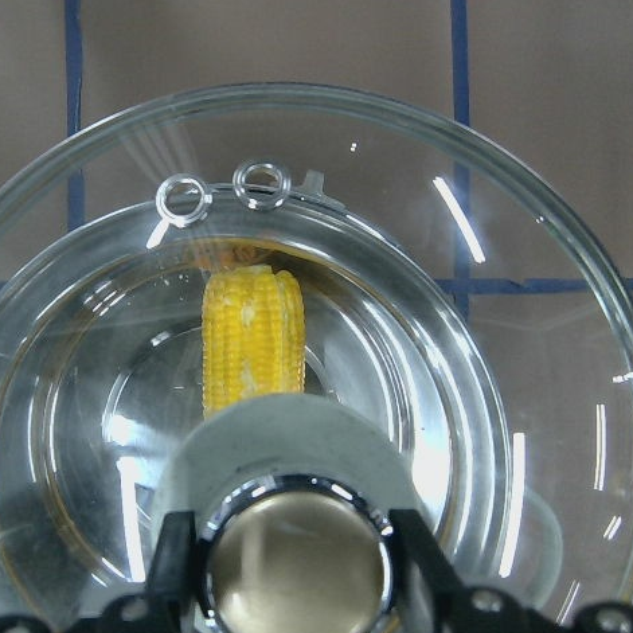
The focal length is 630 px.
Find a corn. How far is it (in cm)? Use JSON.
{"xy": [251, 305], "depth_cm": 29.2}
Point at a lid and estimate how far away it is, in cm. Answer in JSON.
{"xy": [78, 336], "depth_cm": 28.0}
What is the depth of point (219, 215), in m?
0.248
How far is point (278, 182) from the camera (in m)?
0.247
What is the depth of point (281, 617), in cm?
13.5
